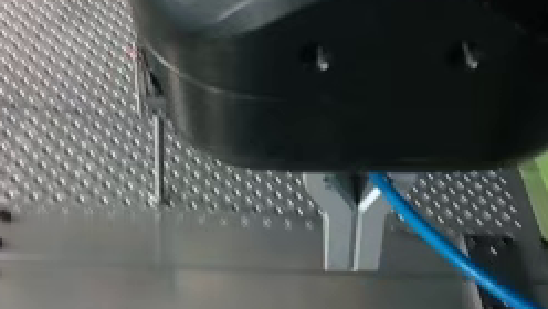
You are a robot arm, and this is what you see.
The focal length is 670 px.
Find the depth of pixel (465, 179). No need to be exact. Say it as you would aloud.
seventy centimetres
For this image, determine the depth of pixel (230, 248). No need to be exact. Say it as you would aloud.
sixty centimetres
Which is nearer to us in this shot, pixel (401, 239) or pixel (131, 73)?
pixel (401, 239)
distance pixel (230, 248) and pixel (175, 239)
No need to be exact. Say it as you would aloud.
five centimetres
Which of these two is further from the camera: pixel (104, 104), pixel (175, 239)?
pixel (104, 104)
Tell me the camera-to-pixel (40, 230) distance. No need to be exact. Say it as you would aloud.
fifty-nine centimetres
